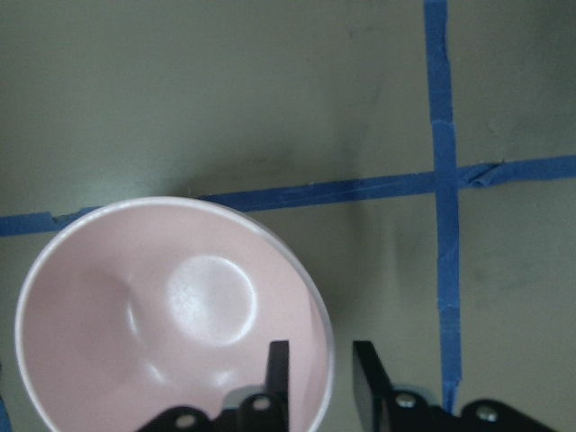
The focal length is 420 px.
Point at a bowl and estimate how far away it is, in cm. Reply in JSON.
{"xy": [157, 301], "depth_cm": 19.8}
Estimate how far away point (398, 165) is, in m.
0.193
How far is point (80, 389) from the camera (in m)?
0.171
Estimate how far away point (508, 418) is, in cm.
10.3
